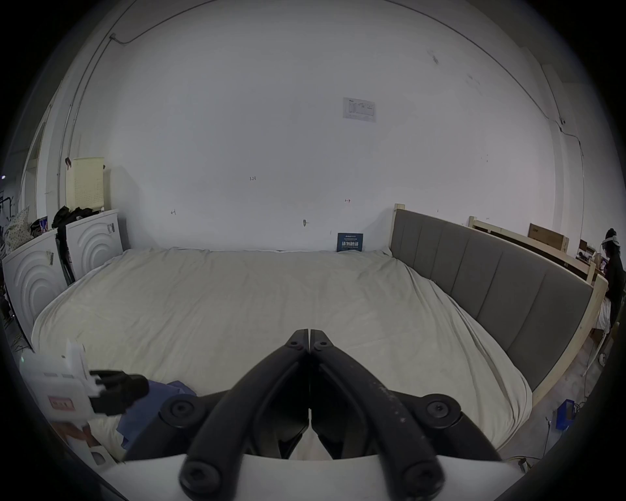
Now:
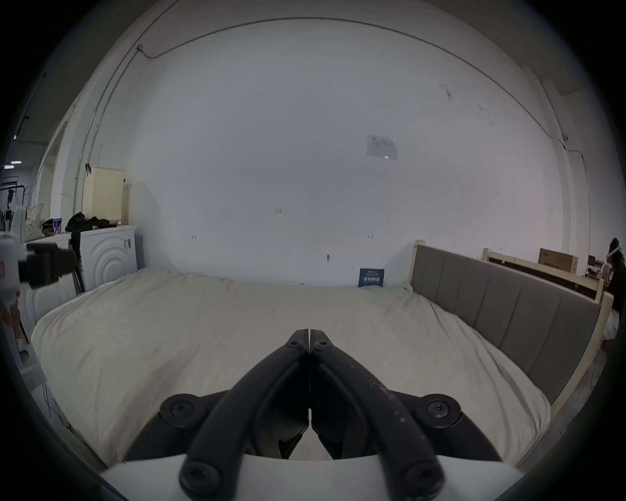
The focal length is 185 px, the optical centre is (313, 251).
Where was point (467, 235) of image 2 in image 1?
[451, 201]
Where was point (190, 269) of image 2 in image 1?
[172, 244]
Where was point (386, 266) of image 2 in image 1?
[365, 231]
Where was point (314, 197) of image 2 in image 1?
[288, 162]
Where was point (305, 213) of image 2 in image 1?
[279, 178]
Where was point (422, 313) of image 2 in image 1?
[397, 278]
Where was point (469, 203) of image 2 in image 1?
[454, 169]
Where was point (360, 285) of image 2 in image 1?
[338, 250]
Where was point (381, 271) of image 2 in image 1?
[360, 236]
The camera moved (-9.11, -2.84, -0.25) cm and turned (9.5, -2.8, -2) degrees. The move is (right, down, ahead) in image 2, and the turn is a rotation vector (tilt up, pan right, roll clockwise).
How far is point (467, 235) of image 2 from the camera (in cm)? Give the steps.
Same point in image 1: (451, 201)
Lens distortion: too large to triangulate
Depth ~ 117.9 cm
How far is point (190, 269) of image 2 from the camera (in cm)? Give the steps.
Same point in image 1: (172, 244)
Lens distortion: too large to triangulate
Depth ~ 121.6 cm
